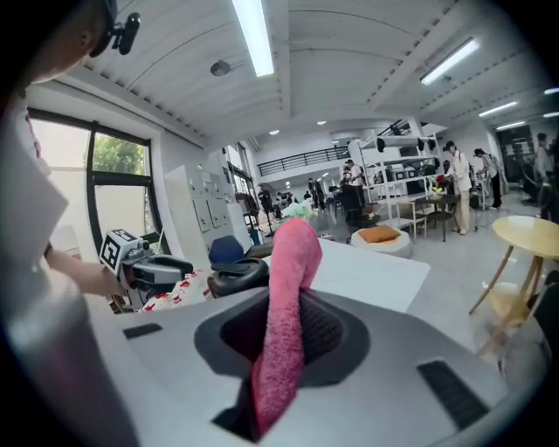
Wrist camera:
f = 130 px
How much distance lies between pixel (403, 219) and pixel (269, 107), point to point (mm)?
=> ~3245 mm
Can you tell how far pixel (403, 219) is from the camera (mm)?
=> ~1894 mm
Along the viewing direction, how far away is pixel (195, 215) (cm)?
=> ~145.3 cm
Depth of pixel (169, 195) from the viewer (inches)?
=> ~56.2 in
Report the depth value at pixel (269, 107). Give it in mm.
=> ~2050 mm
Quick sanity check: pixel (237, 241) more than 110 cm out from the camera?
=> Yes
